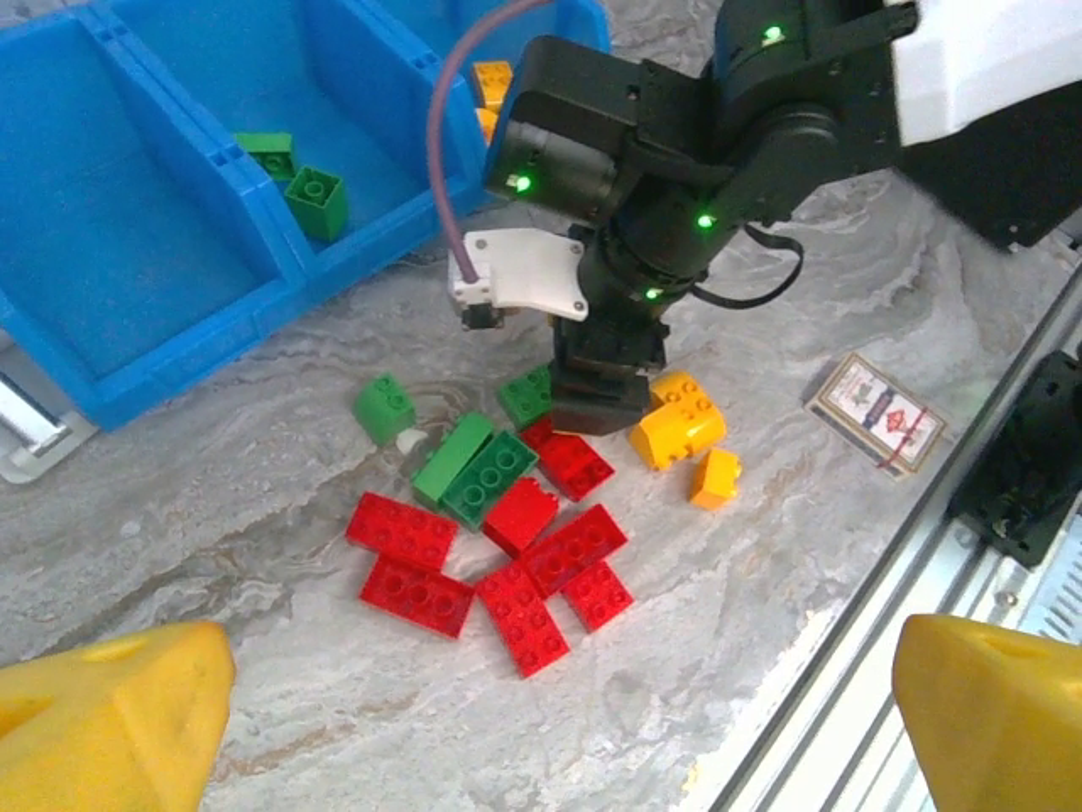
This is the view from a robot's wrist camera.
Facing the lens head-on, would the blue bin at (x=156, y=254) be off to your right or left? right
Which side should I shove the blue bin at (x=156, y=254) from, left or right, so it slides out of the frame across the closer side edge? right
